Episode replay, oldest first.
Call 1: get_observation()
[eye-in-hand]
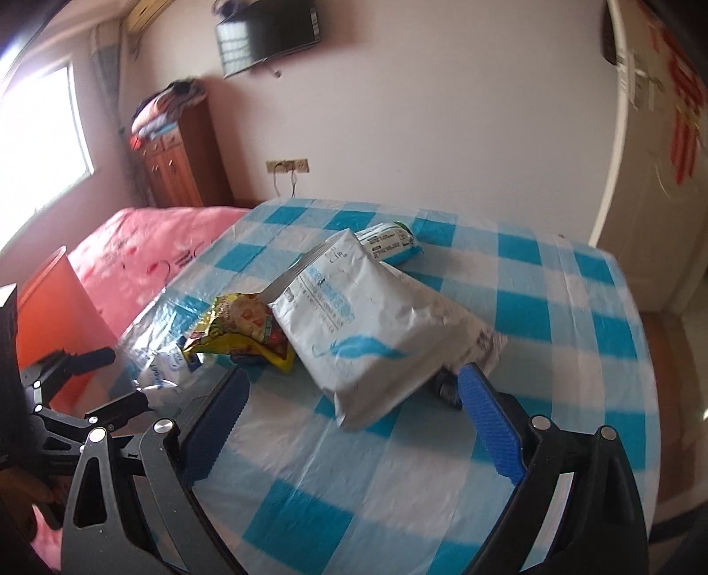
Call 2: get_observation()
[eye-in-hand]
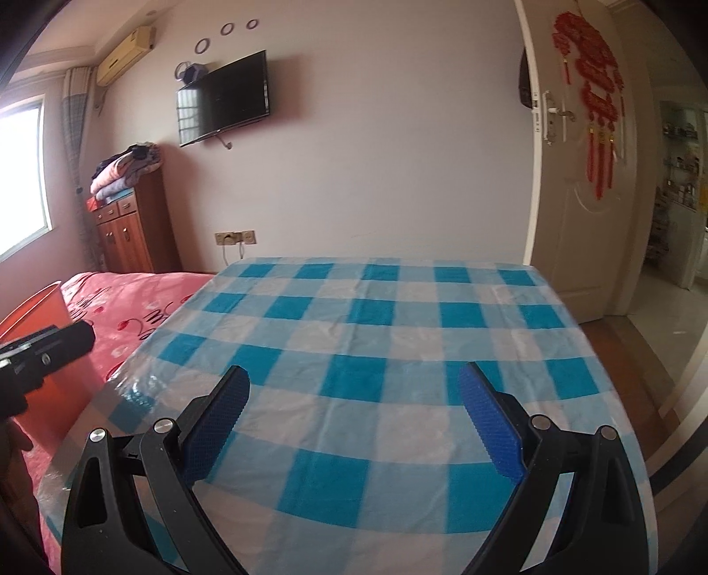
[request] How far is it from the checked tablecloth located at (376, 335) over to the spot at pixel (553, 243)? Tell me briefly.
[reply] I'd say 101.2cm.
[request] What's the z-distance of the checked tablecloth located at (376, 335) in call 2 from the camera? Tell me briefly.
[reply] Approximately 30.2cm.
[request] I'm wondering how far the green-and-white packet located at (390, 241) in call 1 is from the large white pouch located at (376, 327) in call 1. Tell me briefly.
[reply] 13.6cm or so.
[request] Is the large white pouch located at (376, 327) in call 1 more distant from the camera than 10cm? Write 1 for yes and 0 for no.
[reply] 1
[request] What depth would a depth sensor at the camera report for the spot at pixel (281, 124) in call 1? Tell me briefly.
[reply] It's 137.3cm away.
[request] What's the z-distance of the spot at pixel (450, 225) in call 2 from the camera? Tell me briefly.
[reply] It's about 134.7cm away.
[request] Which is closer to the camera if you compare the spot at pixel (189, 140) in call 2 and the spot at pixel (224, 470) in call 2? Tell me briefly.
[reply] The spot at pixel (224, 470) in call 2, I think.
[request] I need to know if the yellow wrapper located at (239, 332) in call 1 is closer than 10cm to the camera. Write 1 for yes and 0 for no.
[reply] 0
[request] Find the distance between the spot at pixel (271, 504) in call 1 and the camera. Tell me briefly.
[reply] It's about 13.3cm away.
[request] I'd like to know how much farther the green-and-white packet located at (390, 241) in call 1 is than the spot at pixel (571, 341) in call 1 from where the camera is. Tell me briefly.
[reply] Around 8.7cm, I think.
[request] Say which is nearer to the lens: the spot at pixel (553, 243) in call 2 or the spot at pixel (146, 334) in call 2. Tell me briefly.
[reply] The spot at pixel (146, 334) in call 2 is in front.
